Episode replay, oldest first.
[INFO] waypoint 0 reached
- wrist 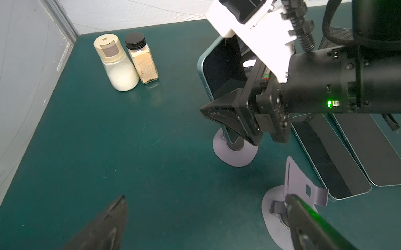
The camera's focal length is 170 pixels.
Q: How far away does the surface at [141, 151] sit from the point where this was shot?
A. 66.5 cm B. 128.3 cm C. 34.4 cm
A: C
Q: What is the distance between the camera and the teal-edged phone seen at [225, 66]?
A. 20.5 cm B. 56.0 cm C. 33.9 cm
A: A
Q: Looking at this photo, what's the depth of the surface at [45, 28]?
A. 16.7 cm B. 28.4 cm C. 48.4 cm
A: C
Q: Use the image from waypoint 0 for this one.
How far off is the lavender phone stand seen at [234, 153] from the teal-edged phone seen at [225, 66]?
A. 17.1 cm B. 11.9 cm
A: A
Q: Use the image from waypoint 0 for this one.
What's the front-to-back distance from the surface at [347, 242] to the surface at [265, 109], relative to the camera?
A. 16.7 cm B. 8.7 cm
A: B
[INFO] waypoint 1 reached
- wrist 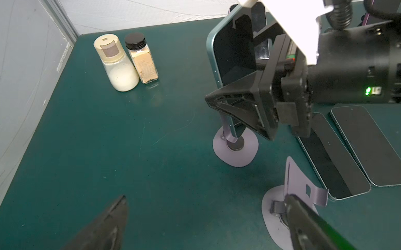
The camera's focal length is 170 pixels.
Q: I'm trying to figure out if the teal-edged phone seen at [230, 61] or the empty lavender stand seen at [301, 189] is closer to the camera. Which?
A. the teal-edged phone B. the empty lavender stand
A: A
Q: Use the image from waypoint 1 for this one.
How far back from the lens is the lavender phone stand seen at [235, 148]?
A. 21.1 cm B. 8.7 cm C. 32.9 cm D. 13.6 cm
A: C
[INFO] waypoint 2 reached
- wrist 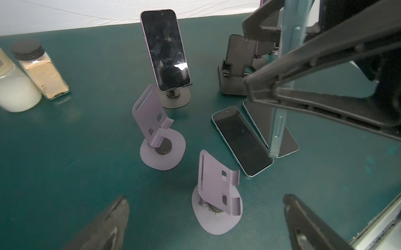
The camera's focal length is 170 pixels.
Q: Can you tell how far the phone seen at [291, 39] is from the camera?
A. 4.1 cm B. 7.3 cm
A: B
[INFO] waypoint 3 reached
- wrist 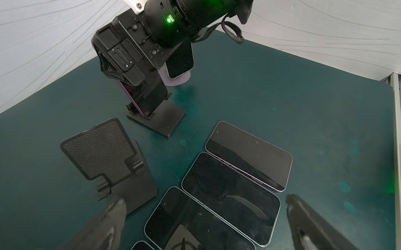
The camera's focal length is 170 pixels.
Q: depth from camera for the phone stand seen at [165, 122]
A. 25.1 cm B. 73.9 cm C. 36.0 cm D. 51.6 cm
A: C
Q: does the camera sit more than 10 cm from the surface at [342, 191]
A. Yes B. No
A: A
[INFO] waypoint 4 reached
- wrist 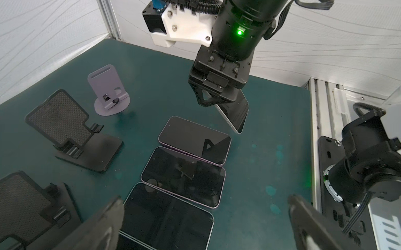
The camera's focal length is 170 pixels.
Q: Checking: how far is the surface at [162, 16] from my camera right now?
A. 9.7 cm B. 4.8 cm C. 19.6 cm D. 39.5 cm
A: C
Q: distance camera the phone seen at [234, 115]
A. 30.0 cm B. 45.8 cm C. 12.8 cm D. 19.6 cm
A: A
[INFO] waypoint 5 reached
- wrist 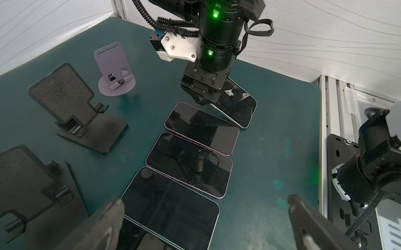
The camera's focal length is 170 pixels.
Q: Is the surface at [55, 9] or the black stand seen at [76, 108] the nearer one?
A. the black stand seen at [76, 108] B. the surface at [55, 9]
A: A
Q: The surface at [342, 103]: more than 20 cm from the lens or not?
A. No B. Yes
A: B
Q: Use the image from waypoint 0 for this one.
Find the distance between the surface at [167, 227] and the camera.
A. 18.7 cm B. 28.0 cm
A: B
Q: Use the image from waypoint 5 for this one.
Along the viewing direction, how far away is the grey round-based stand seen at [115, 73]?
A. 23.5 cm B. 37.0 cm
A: B
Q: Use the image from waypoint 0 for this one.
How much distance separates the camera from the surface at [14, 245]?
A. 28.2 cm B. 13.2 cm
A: A
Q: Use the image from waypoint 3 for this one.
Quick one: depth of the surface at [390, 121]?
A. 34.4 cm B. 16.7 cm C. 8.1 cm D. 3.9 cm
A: A
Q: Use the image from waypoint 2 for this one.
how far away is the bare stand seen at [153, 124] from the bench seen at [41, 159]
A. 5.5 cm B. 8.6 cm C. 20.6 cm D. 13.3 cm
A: C
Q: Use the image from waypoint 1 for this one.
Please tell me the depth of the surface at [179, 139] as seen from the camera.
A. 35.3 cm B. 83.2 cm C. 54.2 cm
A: A
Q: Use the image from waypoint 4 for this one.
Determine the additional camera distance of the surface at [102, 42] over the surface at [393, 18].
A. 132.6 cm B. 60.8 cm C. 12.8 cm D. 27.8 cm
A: D
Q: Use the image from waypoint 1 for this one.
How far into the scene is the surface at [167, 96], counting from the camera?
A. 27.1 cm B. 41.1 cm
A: B
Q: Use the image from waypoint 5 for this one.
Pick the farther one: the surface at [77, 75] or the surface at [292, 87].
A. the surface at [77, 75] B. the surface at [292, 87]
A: B
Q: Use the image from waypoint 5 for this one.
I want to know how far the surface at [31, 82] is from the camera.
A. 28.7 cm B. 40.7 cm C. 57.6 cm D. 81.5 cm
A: B
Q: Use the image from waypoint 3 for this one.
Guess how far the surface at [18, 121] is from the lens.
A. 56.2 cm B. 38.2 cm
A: B
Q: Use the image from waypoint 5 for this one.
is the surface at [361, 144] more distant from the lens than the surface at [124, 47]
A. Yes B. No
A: B
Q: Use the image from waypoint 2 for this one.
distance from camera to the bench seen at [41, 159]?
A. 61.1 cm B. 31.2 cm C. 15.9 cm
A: B
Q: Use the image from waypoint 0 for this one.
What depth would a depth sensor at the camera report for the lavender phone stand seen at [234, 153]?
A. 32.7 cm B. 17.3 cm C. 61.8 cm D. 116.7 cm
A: A
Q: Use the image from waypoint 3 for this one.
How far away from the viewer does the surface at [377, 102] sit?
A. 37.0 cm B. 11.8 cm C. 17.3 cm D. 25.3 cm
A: A
